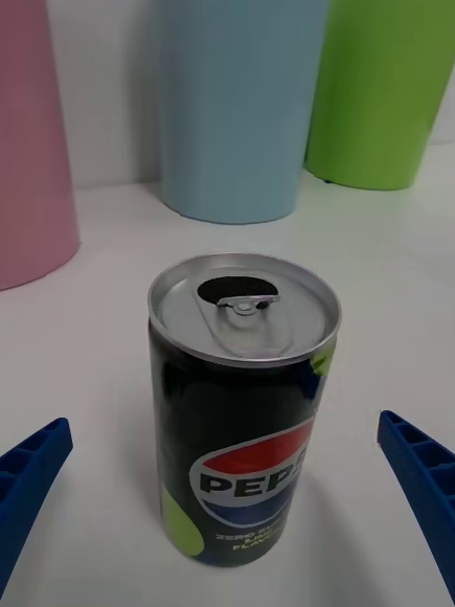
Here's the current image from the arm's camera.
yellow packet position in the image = yellow packet not visible
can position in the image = x=242, y=413
